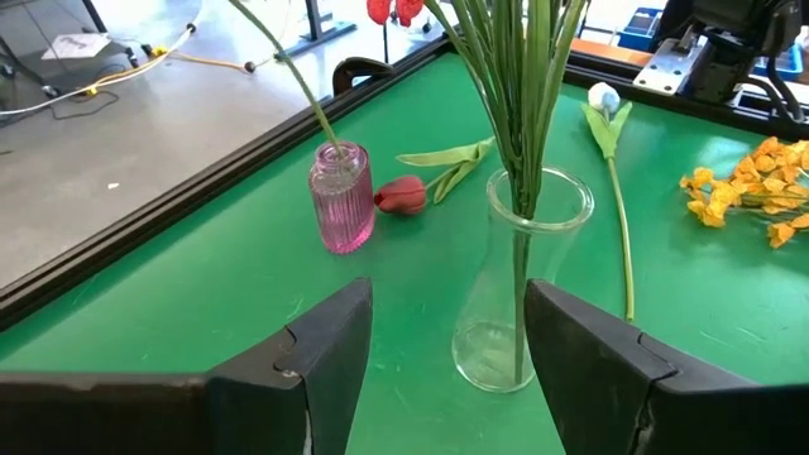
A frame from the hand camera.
Left/right offset of the small pink bottle with respect to the end effector? Round it. Reply in plain English.
Taken left-right from the claw, the small pink bottle is located 6 centimetres left.
Hey, is the hand aimed at the dark red tulip to within about 2 centimetres?
no
how far forward along the tool axis is the dark red tulip relative to the finger tips
Round it. Reply in plain English.
The dark red tulip lies ahead of the gripper tips, along the gripper axis, by 25 centimetres.
Report the distance the small pink bottle lies ahead of the fingertips along the gripper's heading. Round it. Reply in plain English.
Along where the gripper points, the separation between its tips and the small pink bottle is 21 centimetres.
